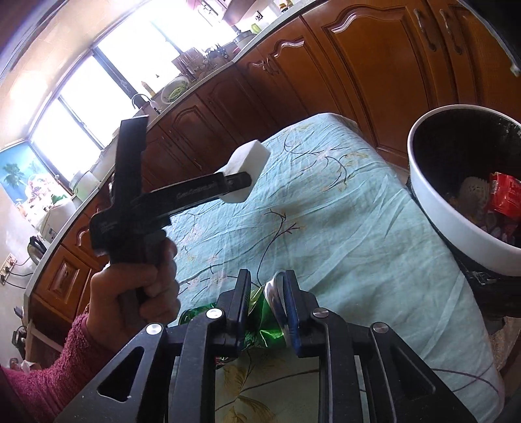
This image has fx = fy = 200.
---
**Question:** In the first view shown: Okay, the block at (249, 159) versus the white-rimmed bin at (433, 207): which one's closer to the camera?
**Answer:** The white-rimmed bin

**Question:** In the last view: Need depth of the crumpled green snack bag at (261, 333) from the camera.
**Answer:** 0.103 m

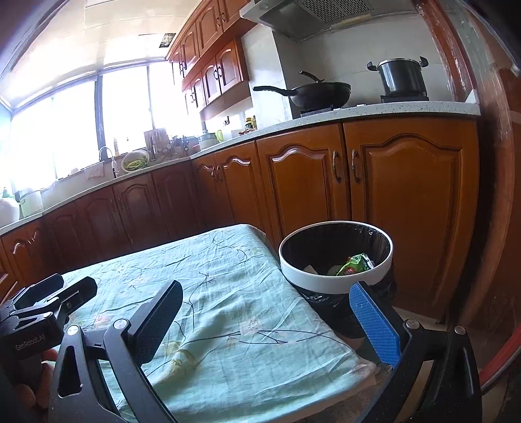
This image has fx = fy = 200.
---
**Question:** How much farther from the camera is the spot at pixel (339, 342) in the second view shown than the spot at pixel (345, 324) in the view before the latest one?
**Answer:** 0.109 m

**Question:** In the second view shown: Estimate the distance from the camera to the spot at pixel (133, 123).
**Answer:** 1.683 m

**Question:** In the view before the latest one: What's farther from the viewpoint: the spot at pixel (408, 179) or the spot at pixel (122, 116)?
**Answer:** The spot at pixel (122, 116)

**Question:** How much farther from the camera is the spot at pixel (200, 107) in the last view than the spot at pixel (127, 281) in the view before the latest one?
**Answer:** 1.586 m

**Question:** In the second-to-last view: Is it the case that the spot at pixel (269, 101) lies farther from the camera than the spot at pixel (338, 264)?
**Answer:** Yes

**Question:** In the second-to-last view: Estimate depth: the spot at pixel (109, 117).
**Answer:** 1.375 m

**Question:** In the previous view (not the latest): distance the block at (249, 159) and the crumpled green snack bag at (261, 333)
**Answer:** 0.200 m

